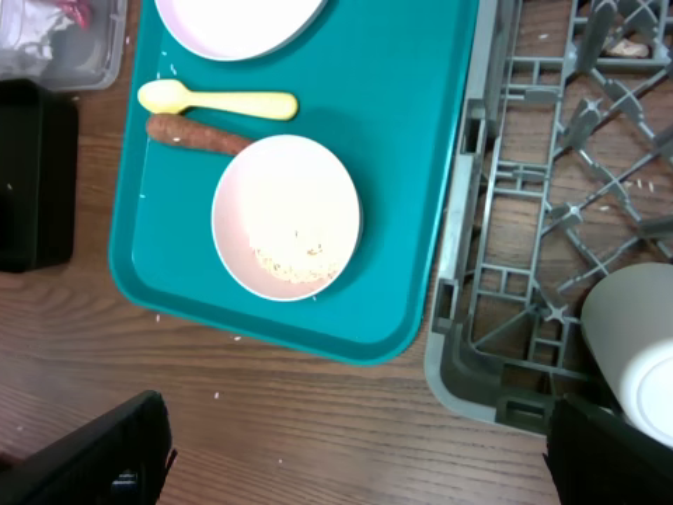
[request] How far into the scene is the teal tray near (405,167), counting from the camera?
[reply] About 34.5 cm
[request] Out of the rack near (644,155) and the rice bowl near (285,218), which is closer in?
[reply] The rack
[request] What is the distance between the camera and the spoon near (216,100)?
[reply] About 39.3 cm
